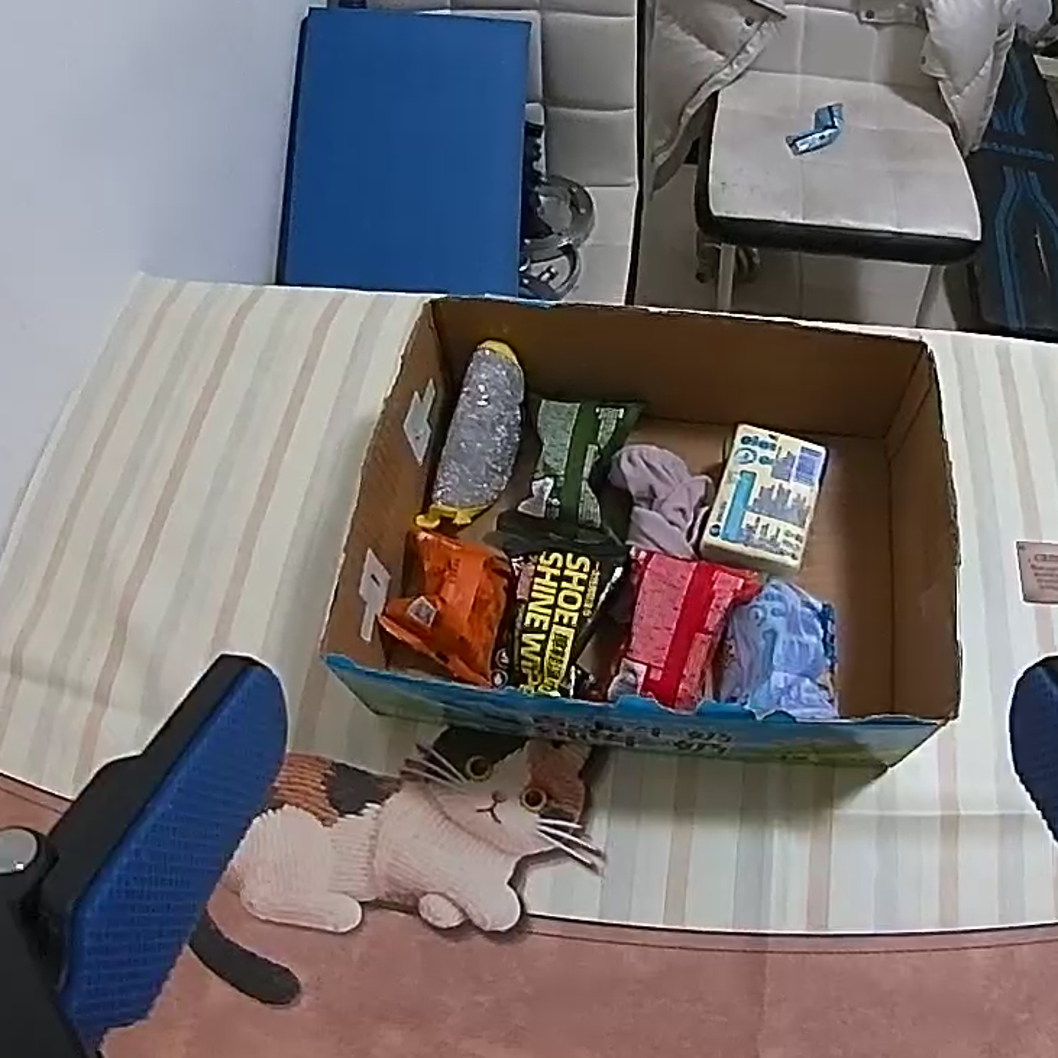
Query: Name the side of the orange pack at pixel (446, 592) where the white-blue tissue pack at pixel (762, 495) is, right or left.
Result: right
Query: Were the orange pack at pixel (446, 592) swapped with the red pack at pixel (685, 621), would the orange pack at pixel (446, 592) move toward the left side of the frame?
Result: no
Query: Looking through the back of a transparency of this image, is the white-blue tissue pack at pixel (762, 495) on the left or right of the black shoe-shine pack at pixel (559, 607)?
Result: left
